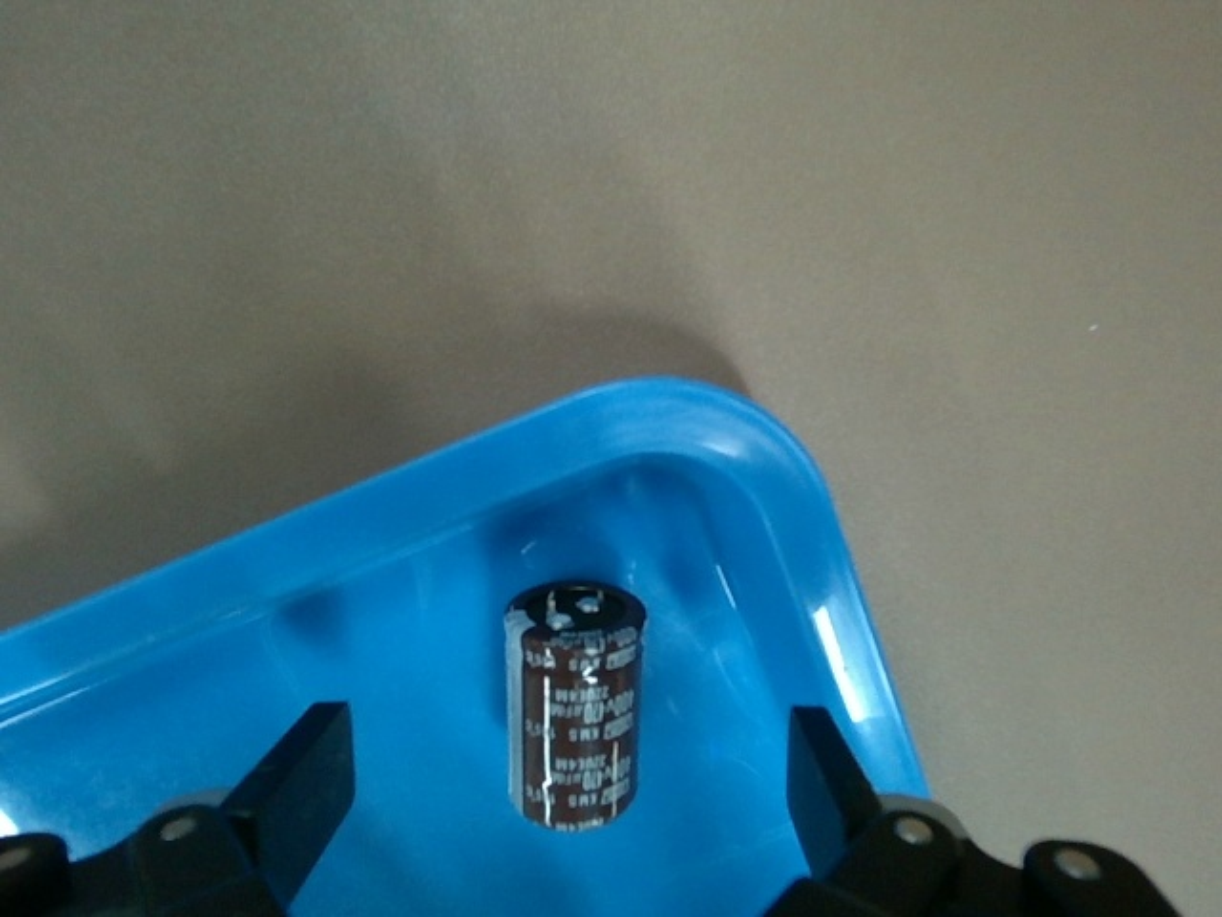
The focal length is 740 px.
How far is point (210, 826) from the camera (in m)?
0.105
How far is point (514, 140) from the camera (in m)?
0.147
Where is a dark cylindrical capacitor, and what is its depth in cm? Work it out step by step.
Pixel: (569, 631)
Opposite edges: (575, 583), (575, 830)
Span in the image = 830 - 583 = 247 px
Real span ≈ 5.2 cm
Distance = focal length · real span / span in the image = 740 · 5.2 / 247 = 15.6 cm
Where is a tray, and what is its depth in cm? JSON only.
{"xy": [663, 488], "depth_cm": 16.7}
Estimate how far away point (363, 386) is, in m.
0.159
